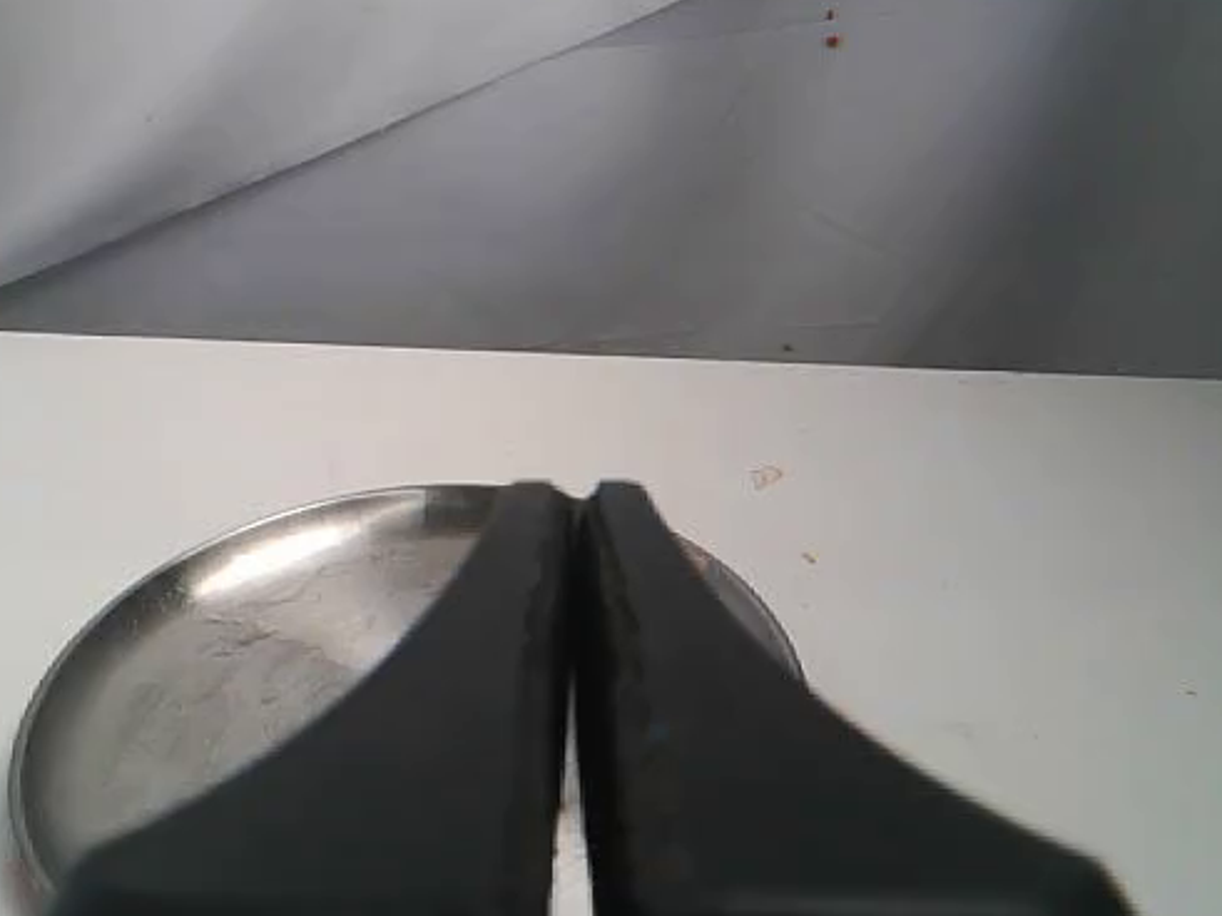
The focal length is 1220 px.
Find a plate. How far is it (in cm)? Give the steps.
Location: (237, 655)
Endpoints: (9, 794), (474, 486)
Span in the image = √((474 - 9)² + (794 - 486)²) = 558 px
Actual span ≈ 22.1 cm
Depth = focal length · actual span / span in the image = 1220 · 22.1 / 558 = 48.3 cm
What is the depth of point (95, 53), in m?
0.885
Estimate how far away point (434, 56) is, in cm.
87.1
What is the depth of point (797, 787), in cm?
6.8
